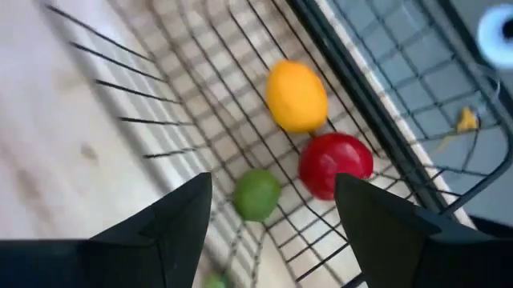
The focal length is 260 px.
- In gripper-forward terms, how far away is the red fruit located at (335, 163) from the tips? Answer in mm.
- approx. 113 mm
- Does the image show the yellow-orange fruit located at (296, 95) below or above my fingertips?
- above
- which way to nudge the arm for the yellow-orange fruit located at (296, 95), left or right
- right
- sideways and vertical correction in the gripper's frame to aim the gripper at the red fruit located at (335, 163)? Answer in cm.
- right: 6.1 cm, down: 4.3 cm
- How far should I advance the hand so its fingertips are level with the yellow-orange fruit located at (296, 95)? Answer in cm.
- approx. 14.5 cm
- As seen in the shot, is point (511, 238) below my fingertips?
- yes
